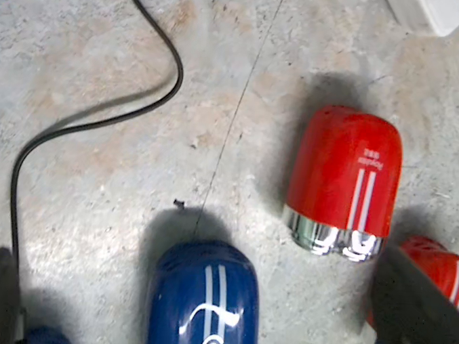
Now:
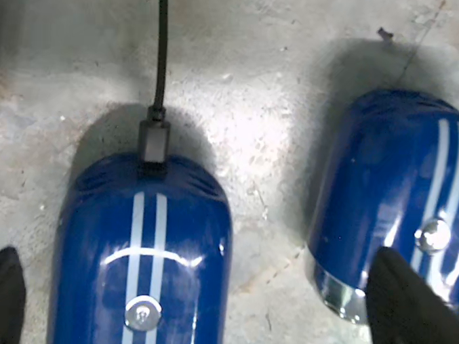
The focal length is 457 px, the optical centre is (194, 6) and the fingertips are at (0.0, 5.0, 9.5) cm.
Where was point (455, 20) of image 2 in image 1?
[225, 183]
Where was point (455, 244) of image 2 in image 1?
out of view
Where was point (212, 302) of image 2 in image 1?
out of view
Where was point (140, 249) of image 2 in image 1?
out of view
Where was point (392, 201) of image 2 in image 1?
[185, 329]
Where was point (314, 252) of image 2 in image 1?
out of view
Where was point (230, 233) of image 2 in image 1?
out of view
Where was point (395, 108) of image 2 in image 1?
[181, 261]
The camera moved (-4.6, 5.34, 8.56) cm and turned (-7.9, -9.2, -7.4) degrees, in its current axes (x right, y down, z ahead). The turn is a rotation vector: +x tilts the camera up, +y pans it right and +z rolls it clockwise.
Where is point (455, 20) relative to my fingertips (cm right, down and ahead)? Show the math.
In image 1: (225, 183)
Lens distortion: small
Without the rotation = (225, 183) rotated by (7.9, 9.2, 7.4) degrees = (278, 124)
Parallax in x = 278 - 455 = -177 px
Pixels from centre = 278 - 194 = 84 px
Depth = (focal length · move right - pixels from centre · move ahead) / parallax = (457 · (-4.6) - 84 · 8.56) / (-177) = (-2102.2 - 719.04) / (-177) = -2821.24 / (-177) = 15.9 cm
Right of the camera = (x - centre x) · depth / focal length = (455 - 194) · 15.9 / 457 = 9.1 cm
Down from the camera = (y - centre y) · depth / focal length = (20 - 6) · 15.9 / 457 = 0.5 cm
Offset = (right, down, depth) - fingertips = (9.1, 0.5, 15.9) - (0.0, 5.0, 9.5) = (9.1, -4.5, 6.4) cm
Between the fingers? no
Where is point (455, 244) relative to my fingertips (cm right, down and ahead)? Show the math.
In image 1: out of view, so can't triangulate
Depth ≈ 13.9 cm
Right of the camera ≈ 8.0 cm
Down from the camera ≈ 6.8 cm
Offset = (right, down, depth) - fingertips = (8.0, 6.8, 13.9) - (0.0, 5.0, 9.5) = (8.0, 1.8, 4.4) cm
Between the fingers? no
